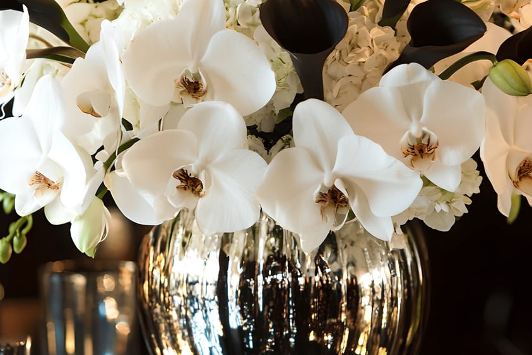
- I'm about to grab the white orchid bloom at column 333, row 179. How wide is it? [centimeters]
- 10 centimeters.
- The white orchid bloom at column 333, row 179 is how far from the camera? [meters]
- 1.05 meters.
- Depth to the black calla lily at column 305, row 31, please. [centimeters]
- 102 centimeters.
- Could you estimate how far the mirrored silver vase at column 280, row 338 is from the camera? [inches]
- 46 inches.
